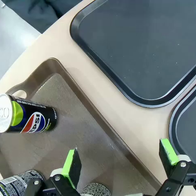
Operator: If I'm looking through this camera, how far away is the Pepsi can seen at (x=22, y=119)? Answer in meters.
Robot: 0.174
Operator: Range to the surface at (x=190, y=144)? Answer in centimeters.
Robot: 20.3
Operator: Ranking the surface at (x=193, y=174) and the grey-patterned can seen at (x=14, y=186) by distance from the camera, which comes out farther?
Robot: grey-patterned can seen at (x=14, y=186)
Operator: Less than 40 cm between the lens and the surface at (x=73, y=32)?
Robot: yes
